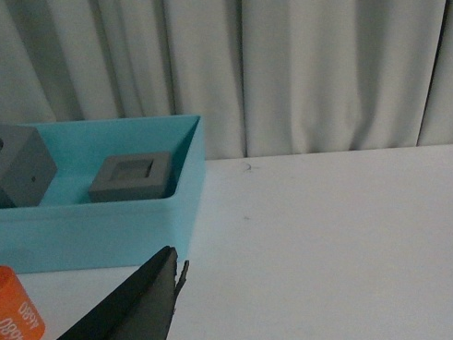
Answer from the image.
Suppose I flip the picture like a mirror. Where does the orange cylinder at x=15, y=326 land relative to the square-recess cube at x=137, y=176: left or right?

Right

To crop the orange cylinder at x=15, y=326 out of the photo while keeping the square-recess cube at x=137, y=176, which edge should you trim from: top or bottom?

Bottom

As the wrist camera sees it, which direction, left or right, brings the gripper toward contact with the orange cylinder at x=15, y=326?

Left

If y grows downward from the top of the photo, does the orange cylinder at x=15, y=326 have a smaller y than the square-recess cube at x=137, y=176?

No

